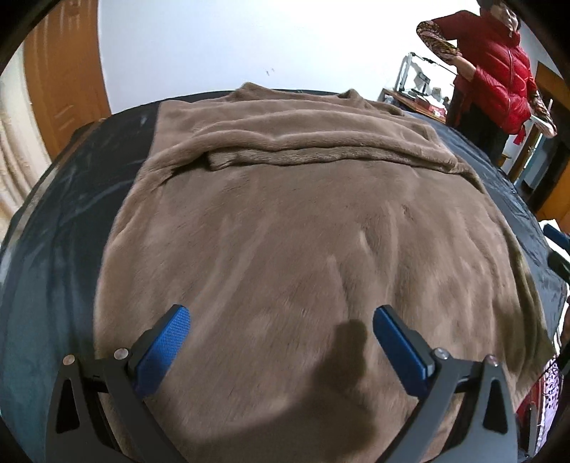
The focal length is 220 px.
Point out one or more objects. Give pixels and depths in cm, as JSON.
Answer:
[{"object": "cluttered side table", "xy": [415, 95], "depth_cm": 124.6}]

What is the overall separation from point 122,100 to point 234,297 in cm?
184.9

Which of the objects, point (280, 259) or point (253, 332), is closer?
point (253, 332)

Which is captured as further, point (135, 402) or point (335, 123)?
point (335, 123)

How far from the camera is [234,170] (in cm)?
20.0

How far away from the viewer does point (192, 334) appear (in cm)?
11.1

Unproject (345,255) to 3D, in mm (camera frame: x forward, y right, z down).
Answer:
(152, 48, 10)

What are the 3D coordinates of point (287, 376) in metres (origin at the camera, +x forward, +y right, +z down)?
(0.101, 0.005, 0.072)

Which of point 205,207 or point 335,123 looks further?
point 335,123

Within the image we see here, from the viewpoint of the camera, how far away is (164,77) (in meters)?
1.044

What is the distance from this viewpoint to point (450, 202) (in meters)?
0.210

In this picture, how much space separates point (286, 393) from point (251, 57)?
1.650m

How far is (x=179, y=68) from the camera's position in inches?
40.39

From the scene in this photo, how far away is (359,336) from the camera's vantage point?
0.117 meters

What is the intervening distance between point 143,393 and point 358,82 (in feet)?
6.299

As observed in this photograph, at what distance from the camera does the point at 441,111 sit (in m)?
1.128

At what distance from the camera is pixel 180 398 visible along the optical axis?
87 millimetres
